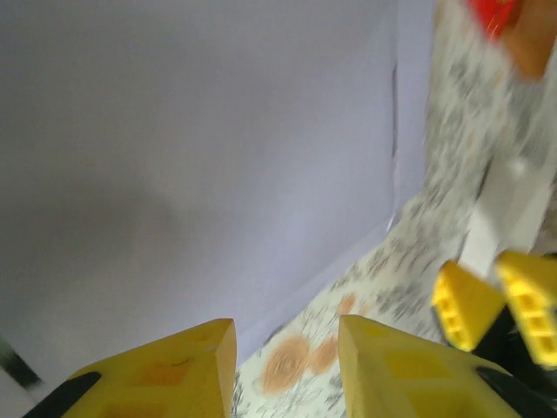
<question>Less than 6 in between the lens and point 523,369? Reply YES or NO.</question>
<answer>NO</answer>
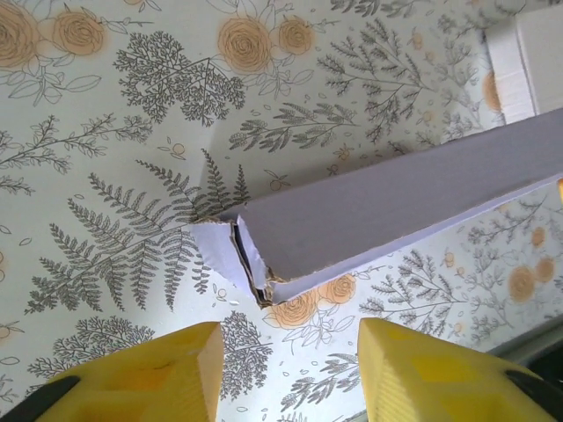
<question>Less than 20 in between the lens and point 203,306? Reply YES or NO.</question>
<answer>YES</answer>
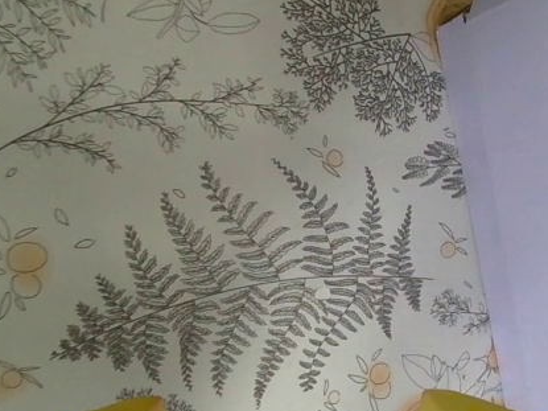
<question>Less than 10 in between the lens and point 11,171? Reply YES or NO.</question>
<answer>YES</answer>
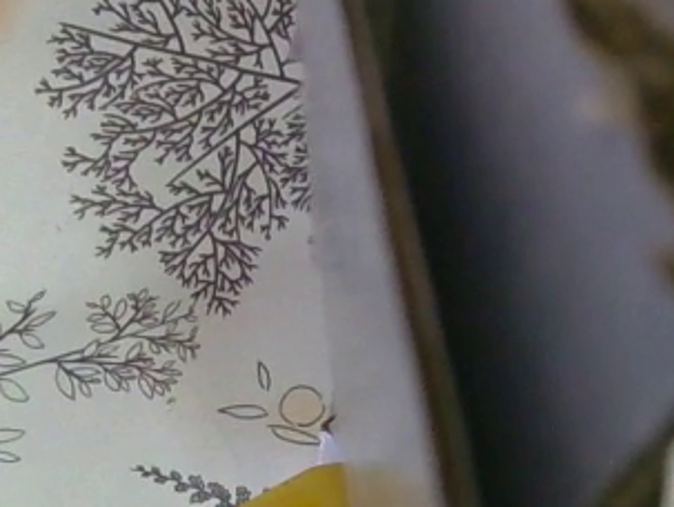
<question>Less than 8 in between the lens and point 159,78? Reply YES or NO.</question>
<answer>YES</answer>
